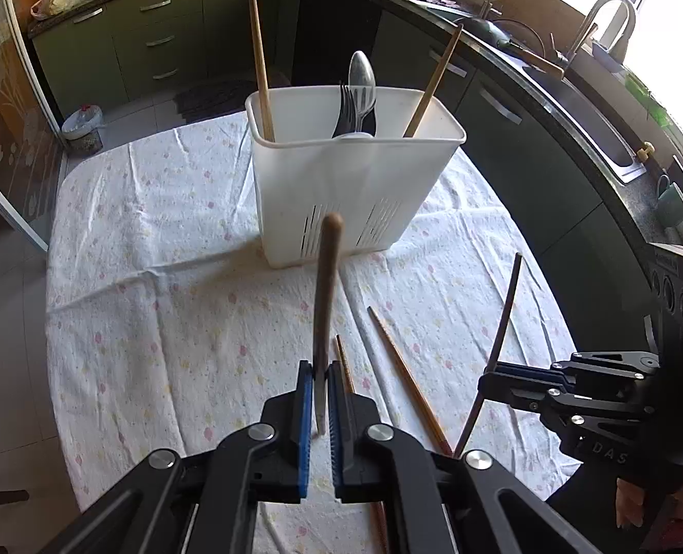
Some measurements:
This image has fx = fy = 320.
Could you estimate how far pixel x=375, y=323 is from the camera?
Somewhere near 292 mm.

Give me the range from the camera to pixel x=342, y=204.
That's 227 mm.

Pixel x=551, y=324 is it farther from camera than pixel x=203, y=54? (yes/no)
No.

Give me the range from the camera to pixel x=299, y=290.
Maybe 292 mm.

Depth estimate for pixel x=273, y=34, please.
Around 1365 mm.

